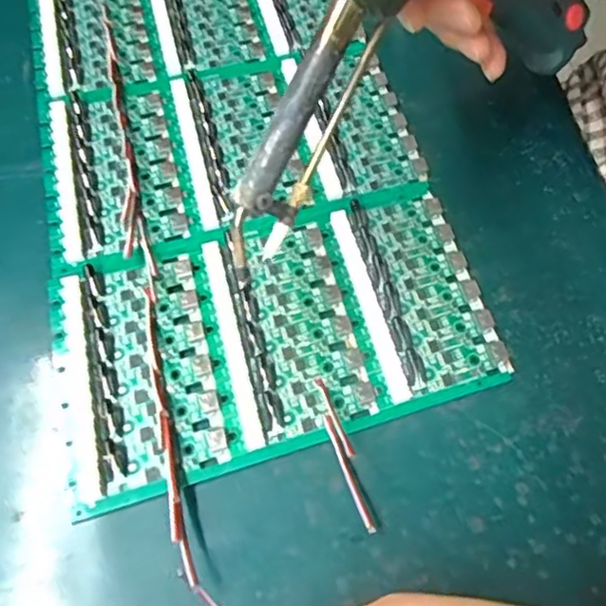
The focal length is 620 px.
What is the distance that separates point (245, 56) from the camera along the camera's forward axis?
354 mm

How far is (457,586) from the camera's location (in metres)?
0.247

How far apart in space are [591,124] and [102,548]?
330 mm

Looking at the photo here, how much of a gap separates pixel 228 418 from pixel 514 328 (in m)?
0.135

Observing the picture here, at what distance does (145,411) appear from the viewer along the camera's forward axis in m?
0.274

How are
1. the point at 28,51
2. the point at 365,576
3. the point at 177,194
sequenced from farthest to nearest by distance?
the point at 28,51, the point at 177,194, the point at 365,576

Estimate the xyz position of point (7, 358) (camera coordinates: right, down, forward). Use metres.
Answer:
(-0.126, 0.021, 0.289)

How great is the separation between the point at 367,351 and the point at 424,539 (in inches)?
3.04

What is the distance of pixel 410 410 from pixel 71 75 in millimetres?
260

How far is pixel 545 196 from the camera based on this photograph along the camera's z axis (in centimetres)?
31.0

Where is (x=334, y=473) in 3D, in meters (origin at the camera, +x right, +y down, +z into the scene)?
(0.015, 0.067, 0.263)

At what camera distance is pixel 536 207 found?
1.010ft

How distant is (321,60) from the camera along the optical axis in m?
0.209

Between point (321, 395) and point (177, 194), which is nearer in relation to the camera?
point (321, 395)

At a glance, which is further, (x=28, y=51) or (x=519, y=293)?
(x=28, y=51)

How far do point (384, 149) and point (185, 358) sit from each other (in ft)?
0.487

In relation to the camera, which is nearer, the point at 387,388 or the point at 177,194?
the point at 387,388

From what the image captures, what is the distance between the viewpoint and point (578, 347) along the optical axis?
0.279 meters

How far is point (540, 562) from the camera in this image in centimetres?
24.6

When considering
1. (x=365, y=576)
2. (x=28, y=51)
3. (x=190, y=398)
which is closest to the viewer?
(x=365, y=576)

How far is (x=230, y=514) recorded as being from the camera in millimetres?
260

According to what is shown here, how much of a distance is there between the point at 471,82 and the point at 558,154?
6.7 cm

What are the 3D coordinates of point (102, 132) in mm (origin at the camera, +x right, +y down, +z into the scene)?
(-105, -92, 332)
